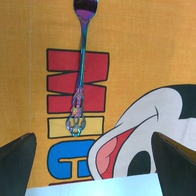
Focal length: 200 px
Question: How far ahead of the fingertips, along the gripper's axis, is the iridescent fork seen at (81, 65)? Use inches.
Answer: Around 4 inches

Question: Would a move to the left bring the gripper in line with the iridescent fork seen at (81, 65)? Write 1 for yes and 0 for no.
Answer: 1

